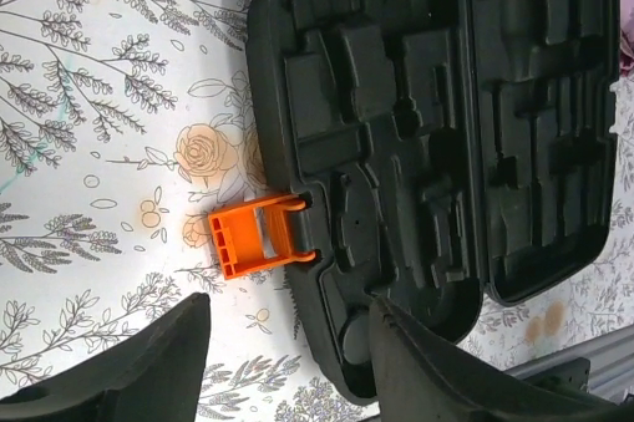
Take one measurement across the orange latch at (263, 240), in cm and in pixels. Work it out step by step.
Actual size: about 3.6 cm
Edges: (254, 200), (270, 268)
Size in the image = sqrt((270 - 254)^2 + (268 - 200)^2) = 70 px
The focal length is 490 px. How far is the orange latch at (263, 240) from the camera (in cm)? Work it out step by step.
Depth = focal length * actual size / size in the image = 490 * 3.6 / 70 = 25.2 cm
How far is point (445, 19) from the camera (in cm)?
28.9
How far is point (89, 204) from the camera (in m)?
0.21
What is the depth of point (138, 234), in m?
0.23
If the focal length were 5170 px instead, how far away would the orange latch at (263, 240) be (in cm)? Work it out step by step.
Depth = focal length * actual size / size in the image = 5170 * 3.6 / 70 = 265.9 cm
